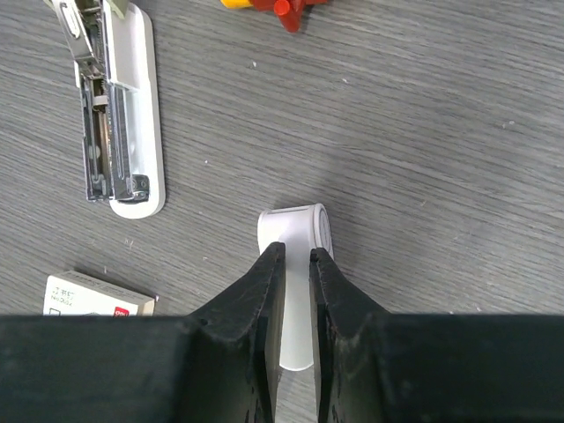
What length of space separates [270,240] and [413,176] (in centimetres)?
7.0

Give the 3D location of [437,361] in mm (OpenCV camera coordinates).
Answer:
(13, 13, 31)

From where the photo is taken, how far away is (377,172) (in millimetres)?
172

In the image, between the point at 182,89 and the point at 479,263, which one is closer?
the point at 479,263

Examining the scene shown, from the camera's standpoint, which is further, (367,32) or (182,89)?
(182,89)

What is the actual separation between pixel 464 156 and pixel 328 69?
0.073 meters

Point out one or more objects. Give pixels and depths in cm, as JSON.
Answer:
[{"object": "stapler", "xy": [118, 132], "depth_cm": 18.0}]

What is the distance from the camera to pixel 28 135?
0.224 metres

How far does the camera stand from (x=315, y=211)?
0.157 metres

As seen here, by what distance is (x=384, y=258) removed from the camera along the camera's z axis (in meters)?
0.173

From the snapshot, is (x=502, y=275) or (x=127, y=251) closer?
(x=502, y=275)

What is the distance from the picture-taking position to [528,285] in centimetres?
15.7

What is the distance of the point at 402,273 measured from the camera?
0.563 ft

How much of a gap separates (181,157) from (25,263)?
0.120 meters

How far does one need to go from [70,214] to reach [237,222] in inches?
3.96

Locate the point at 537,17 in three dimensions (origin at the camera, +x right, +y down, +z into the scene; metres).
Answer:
(0.105, -0.080, 0.149)

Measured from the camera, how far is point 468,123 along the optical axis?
15.9cm

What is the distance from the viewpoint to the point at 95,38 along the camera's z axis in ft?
0.560
